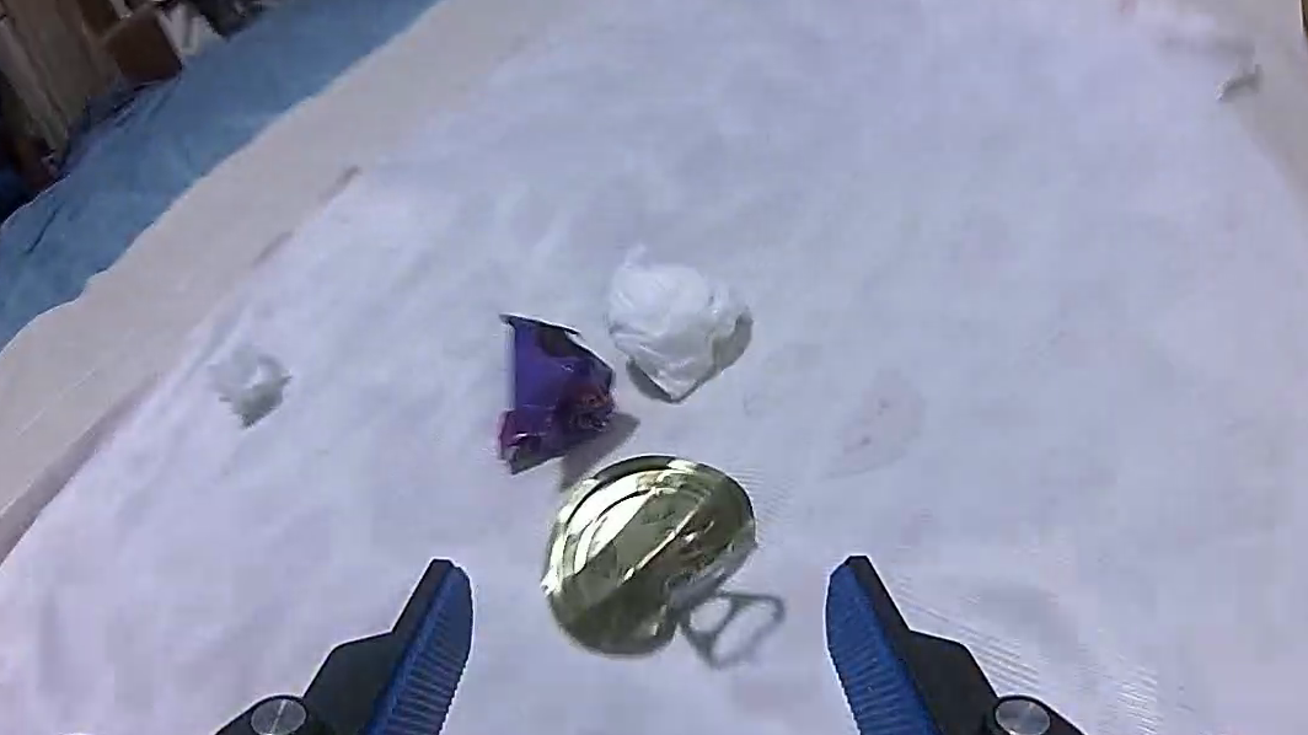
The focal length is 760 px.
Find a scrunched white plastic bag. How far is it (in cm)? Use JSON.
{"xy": [677, 325], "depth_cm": 23.8}
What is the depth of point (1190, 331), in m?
0.175
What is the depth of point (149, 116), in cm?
109.8
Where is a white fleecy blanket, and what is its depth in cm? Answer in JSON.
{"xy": [1016, 306], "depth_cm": 20.7}
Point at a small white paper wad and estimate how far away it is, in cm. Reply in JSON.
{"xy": [250, 382], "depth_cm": 33.2}
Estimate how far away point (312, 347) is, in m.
0.336
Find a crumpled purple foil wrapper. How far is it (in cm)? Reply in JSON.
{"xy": [551, 392], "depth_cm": 21.3}
